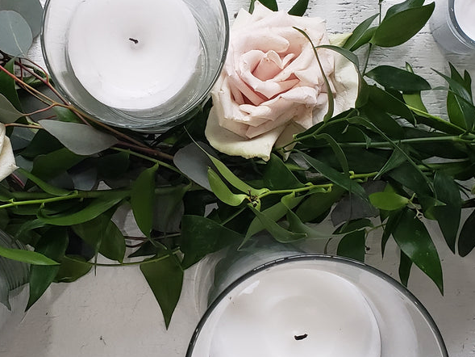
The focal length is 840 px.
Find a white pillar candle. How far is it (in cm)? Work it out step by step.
Location: (297, 346)
Opposite edges: (210, 355), (381, 338)
Span in the image = sqrt((381 - 210)**2 + (355 - 338)**2) = 172 px
Real span ~ 8.3 cm
Depth = focal length * real span / span in the image = 840 * 8.3 / 172 = 40.5 cm
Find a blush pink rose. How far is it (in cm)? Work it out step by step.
Location: (276, 83)
Opposite edges: (214, 147), (326, 31)
Span in the image = sqrt((326 - 214)**2 + (147 - 31)**2) = 161 px
Real span ~ 8.0 cm
Depth = focal length * real span / span in the image = 840 * 8.0 / 161 = 41.7 cm
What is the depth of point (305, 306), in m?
0.411
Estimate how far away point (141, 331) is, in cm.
50.6
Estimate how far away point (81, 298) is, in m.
0.505
